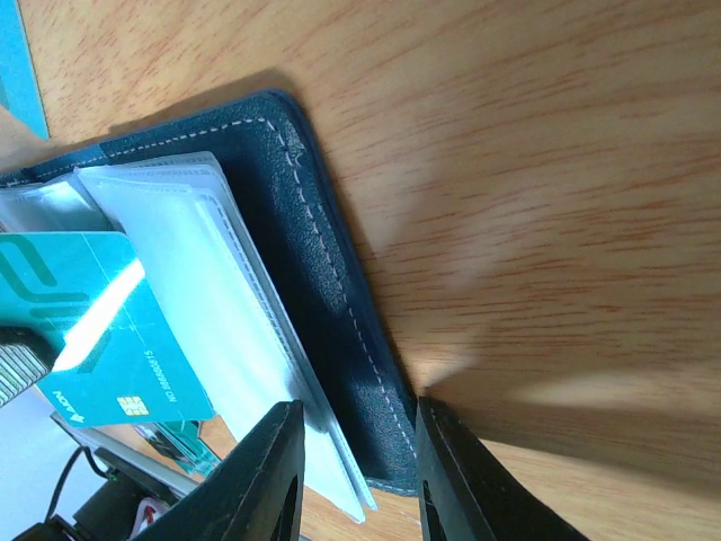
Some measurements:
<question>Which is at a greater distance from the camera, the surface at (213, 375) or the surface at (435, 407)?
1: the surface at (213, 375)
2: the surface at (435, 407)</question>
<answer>1</answer>
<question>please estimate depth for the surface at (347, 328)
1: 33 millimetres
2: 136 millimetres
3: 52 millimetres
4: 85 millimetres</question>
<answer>4</answer>
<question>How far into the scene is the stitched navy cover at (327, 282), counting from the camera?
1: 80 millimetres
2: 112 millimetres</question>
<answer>1</answer>
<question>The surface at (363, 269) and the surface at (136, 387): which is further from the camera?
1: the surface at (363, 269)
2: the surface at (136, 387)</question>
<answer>2</answer>
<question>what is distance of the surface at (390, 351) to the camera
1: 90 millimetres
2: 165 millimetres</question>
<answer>1</answer>
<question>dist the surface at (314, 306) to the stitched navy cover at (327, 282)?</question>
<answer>8 millimetres</answer>
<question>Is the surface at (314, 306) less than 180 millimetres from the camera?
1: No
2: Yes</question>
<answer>2</answer>
